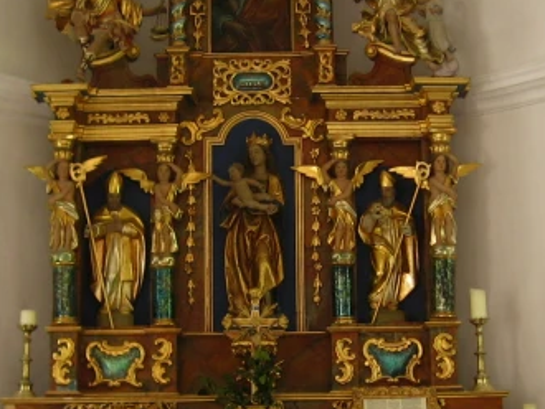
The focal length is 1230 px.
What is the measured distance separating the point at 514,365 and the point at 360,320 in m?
1.15

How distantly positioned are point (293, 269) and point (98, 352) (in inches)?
59.6

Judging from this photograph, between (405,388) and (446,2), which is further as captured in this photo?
(446,2)

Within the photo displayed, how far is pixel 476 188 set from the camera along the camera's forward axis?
925cm

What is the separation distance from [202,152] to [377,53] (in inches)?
57.6

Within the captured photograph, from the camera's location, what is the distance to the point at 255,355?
26.1 feet

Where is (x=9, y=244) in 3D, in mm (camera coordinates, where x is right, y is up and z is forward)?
(-1927, -297, 9036)

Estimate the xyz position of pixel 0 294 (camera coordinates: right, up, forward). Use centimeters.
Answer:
(-196, -65, 891)

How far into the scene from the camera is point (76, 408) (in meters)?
8.17

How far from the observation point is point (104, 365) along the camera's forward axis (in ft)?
27.8

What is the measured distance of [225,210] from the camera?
29.3ft

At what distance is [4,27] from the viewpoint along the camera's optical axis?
9235mm

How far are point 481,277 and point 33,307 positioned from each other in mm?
3334

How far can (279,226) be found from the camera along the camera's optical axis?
9001mm

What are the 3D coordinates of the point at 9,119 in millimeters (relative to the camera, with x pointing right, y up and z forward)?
(-1955, 629, 9207)

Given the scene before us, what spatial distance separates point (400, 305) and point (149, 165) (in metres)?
2.09

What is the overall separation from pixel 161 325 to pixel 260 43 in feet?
7.60

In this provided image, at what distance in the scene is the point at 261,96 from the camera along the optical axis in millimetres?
9049

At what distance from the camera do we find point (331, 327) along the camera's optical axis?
8546mm
